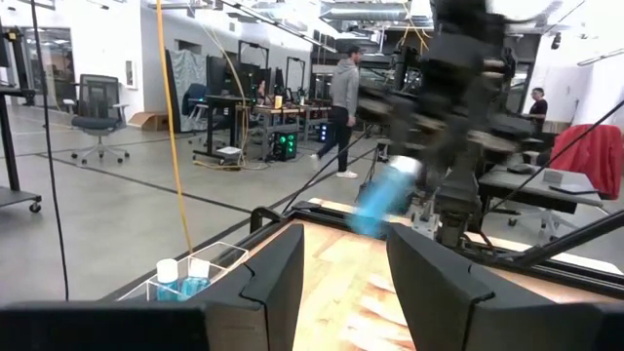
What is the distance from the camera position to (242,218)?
2.809 meters

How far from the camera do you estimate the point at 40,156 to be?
3929 millimetres

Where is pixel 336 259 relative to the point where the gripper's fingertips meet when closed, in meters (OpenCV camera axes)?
(0.033, 0.139, 0.504)

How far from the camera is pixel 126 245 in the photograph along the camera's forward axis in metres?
2.197

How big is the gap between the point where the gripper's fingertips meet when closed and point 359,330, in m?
0.377

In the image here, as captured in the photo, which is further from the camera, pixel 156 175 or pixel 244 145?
pixel 244 145

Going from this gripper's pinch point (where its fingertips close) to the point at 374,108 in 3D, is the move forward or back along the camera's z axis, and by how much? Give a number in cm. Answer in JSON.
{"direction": "forward", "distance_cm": 25.7}

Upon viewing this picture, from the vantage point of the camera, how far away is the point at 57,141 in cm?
450.1

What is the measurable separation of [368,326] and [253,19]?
5.979m

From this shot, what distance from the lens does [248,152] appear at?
492.6cm

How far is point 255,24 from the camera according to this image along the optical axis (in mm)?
5509

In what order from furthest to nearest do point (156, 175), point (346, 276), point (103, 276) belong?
point (156, 175) → point (103, 276) → point (346, 276)

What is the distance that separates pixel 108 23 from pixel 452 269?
272.74 inches

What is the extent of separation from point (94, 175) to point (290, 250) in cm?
426.6

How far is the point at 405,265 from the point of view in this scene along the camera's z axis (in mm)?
89

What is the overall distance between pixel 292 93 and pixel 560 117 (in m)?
4.284

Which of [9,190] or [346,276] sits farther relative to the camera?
[9,190]

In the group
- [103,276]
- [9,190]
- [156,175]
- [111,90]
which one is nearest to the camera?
[103,276]

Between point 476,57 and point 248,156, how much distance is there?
4.757m

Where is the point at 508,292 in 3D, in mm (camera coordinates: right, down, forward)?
(37, 22, 60)

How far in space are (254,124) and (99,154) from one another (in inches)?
85.79

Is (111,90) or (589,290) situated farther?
(111,90)

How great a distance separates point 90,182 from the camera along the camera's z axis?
3.298m

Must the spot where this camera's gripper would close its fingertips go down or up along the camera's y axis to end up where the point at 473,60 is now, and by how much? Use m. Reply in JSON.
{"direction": "up", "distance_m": 0.129}

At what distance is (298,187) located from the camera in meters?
3.833

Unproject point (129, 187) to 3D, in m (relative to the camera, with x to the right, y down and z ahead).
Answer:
(-1.923, 0.094, 3.254)

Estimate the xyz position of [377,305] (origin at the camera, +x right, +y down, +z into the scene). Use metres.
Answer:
(0.098, 0.197, 0.487)
